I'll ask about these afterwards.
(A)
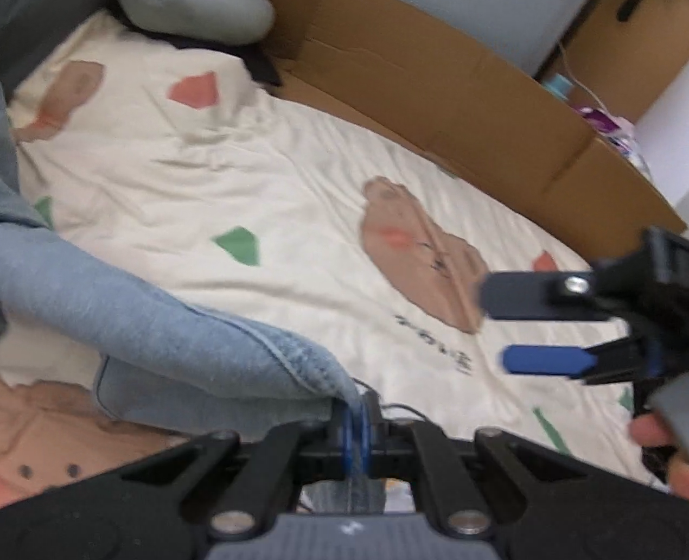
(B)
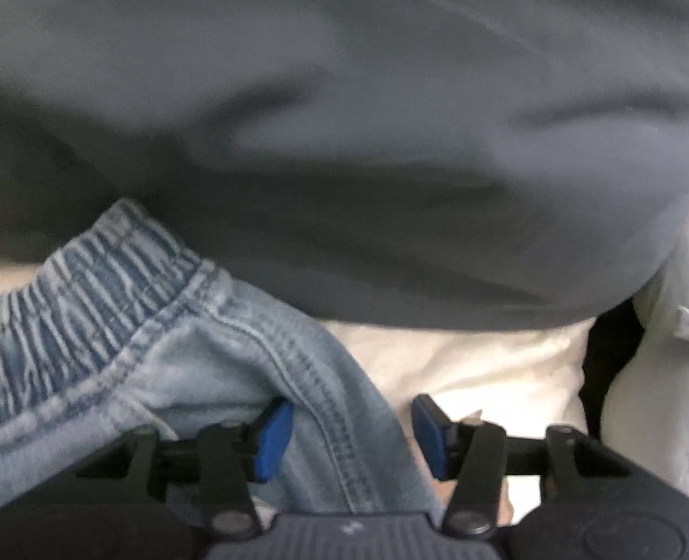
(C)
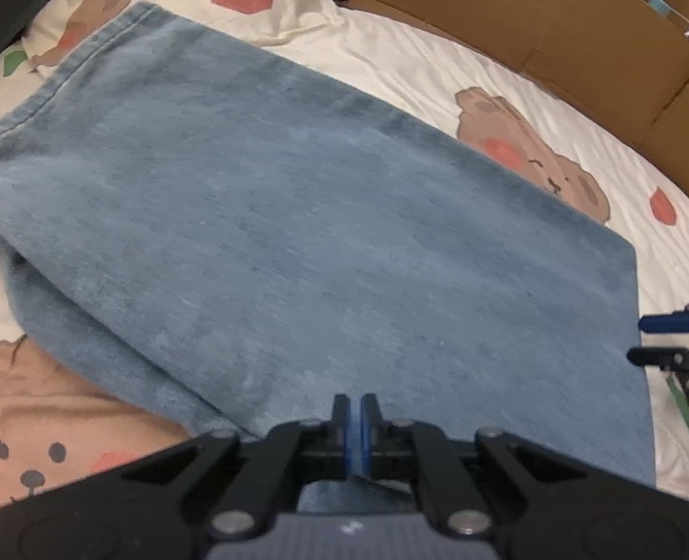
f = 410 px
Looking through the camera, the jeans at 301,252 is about 22.9 cm away.
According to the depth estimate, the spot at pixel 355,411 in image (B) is 12.3 cm from the camera.
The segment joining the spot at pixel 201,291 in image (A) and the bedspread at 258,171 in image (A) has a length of 18.6 cm.
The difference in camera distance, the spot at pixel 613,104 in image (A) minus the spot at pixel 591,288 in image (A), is 57.4 cm.
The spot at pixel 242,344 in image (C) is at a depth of 19.5 cm.
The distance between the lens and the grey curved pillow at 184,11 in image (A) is 43.7 cm.
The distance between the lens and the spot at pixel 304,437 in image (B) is 12.1 cm.
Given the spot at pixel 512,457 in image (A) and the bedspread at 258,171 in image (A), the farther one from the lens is the bedspread at 258,171 in image (A).
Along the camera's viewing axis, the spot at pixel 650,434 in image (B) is 15.6 cm out.
